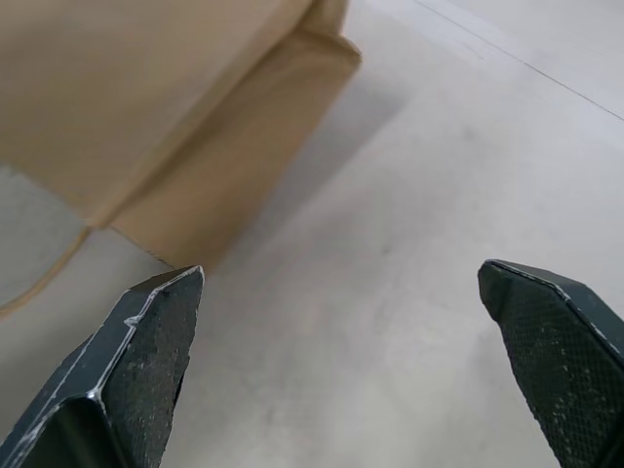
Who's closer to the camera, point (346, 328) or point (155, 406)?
Point (155, 406)
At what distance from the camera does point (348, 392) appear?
14.4 centimetres
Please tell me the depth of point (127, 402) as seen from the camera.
6.1 centimetres
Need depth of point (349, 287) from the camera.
16.1 centimetres
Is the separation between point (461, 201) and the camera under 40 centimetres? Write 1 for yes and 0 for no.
1
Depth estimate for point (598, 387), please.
6.2 centimetres
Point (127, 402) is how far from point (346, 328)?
10.3 centimetres
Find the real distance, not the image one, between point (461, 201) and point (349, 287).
6.9 centimetres
